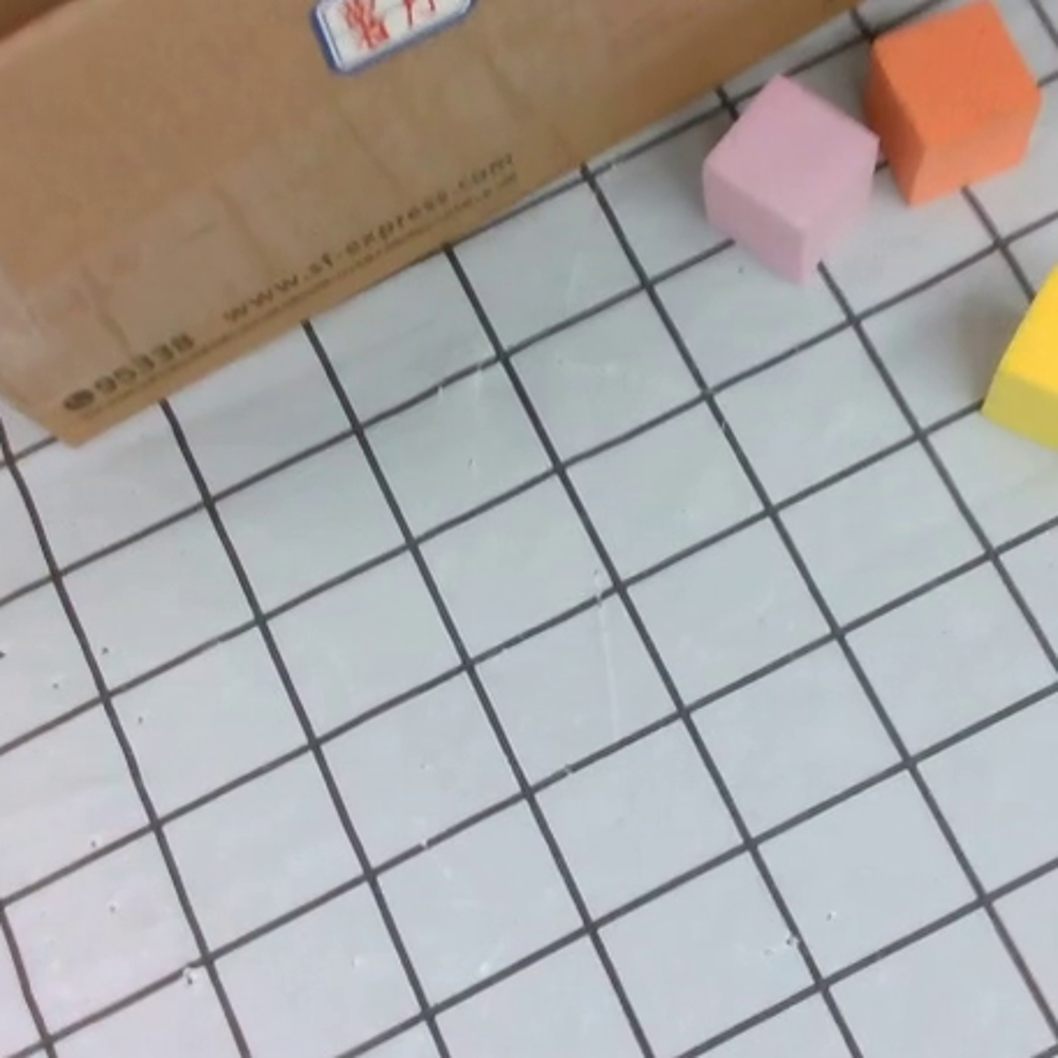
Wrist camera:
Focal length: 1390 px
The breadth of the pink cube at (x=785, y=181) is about 5 cm.
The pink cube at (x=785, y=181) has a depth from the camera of 39 cm.
